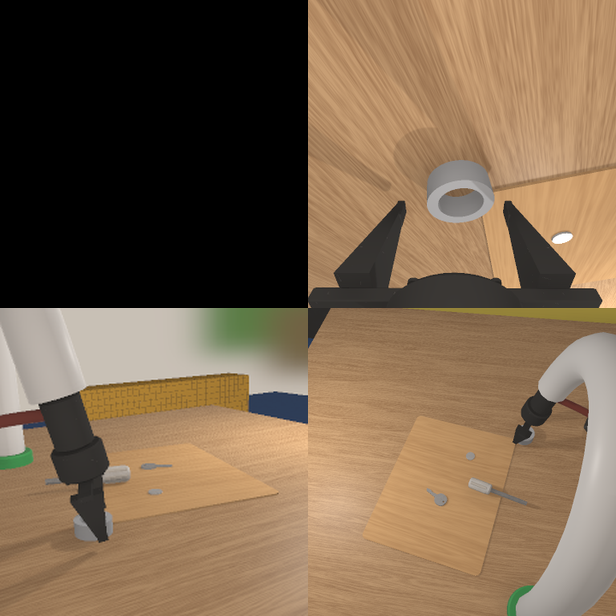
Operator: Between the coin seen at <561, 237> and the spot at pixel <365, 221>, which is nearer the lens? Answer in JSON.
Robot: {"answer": "spot at pixel <365, 221>"}
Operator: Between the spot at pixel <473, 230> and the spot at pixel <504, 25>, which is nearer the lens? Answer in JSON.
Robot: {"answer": "spot at pixel <504, 25>"}
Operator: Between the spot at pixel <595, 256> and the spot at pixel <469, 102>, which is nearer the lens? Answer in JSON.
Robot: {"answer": "spot at pixel <469, 102>"}
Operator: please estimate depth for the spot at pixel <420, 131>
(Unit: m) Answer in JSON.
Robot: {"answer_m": 0.127}
